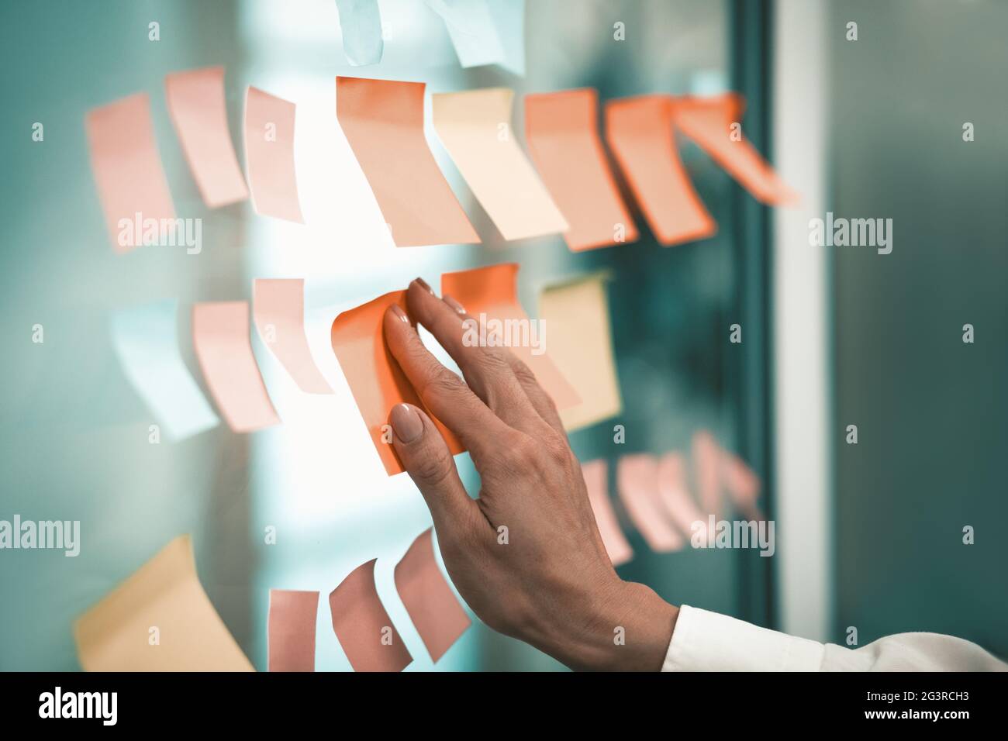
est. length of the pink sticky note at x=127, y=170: 6.4 centimetres.
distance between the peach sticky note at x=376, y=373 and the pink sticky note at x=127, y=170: 14.3 centimetres.
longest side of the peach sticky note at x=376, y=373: 7.3 centimetres.
